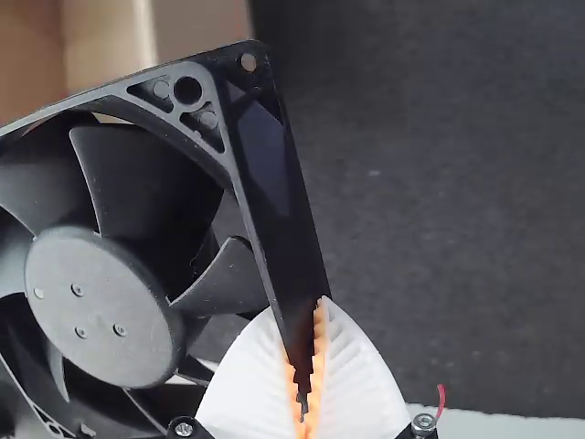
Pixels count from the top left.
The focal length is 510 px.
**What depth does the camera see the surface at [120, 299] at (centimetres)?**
Around 13.1 centimeters.

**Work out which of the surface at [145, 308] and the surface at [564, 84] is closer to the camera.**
The surface at [145, 308].

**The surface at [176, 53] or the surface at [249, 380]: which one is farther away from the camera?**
The surface at [176, 53].

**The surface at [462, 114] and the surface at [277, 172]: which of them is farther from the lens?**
The surface at [462, 114].

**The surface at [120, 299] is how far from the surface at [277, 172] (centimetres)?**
Around 5.6 centimeters.

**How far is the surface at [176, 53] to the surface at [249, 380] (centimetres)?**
Around 14.4 centimeters.

